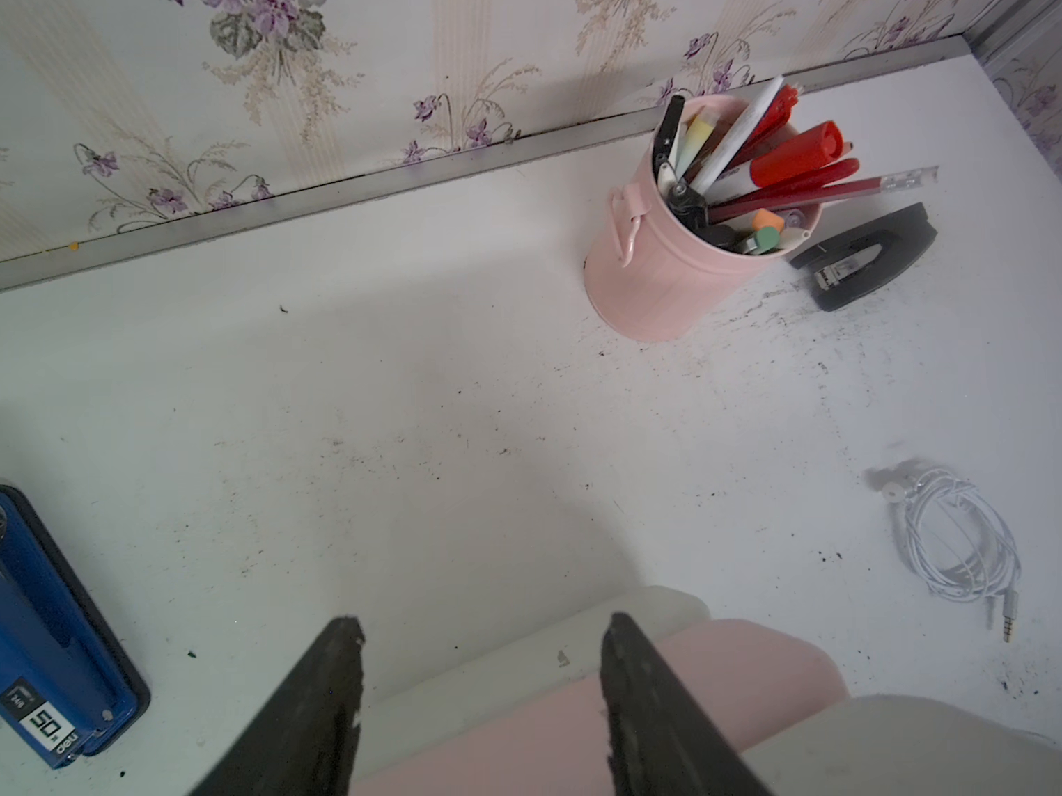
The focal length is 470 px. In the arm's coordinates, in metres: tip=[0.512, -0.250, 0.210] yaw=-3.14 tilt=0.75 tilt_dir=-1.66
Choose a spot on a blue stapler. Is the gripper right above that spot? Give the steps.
Blue stapler: pixel (3, 627)
Spot straight below the gripper: (454, 556)
Offset right in the image ~ -0.217 m
Offset up in the image ~ -0.025 m
Image right, in the arm's axes = (cos(yaw), sin(yaw)) = (cos(-3.14), sin(-3.14)) = (-1.000, -0.002)
Image up, in the arm's axes = (-sin(yaw), cos(yaw)) = (0.002, -1.000)
Move = offset right * image right + offset up * image up = -0.217 * (-1.000, -0.002) + (-0.025) * (0.002, -1.000) = (0.217, 0.025) m
New position = tip + move = (0.512, -0.250) + (0.217, 0.025) = (0.729, -0.225) m
Distance to move = sqrt(0.217**2 + 0.025**2) = 0.218 m
Lined up (within 0.02 m)? 0.218 >= 0.02, so no
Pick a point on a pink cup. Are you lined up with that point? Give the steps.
Pink cup: pixel (676, 278)
Spot straight below the gripper: (454, 556)
Offset right in the image ~ 0.119 m
Offset up in the image ~ 0.141 m
Image right, in the arm's axes = (cos(yaw), sin(yaw)) = (cos(-3.14), sin(-3.14)) = (-1.000, -0.002)
Image up, in the arm's axes = (-sin(yaw), cos(yaw)) = (0.002, -1.000)
Move = offset right * image right + offset up * image up = 0.119 * (-1.000, -0.002) + 0.141 * (0.002, -1.000) = (-0.119, -0.141) m
New position = tip + move = (0.512, -0.250) + (-0.119, -0.141) = (0.393, -0.391) m
Distance to move = sqrt((-0.119)**2 + (-0.141)**2) = 0.185 m
Lined up (within 0.02 m)? 0.185 >= 0.02, so no
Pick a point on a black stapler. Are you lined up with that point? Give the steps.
Black stapler: pixel (863, 257)
Spot straight below the gripper: (454, 556)
Offset right in the image ~ 0.302 m
Offset up in the image ~ 0.196 m
Image right, in the arm's axes = (cos(yaw), sin(yaw)) = (cos(-3.14), sin(-3.14)) = (-1.000, -0.002)
Image up, in the arm's axes = (-sin(yaw), cos(yaw)) = (0.002, -1.000)
Move = offset right * image right + offset up * image up = 0.302 * (-1.000, -0.002) + 0.196 * (0.002, -1.000) = (-0.302, -0.197) m
New position = tip + move = (0.512, -0.250) + (-0.302, -0.197) = (0.210, -0.447) m
Distance to move = sqrt((-0.302)**2 + (-0.197)**2) = 0.361 m
Lined up (within 0.02 m)? 0.361 >= 0.02, so no
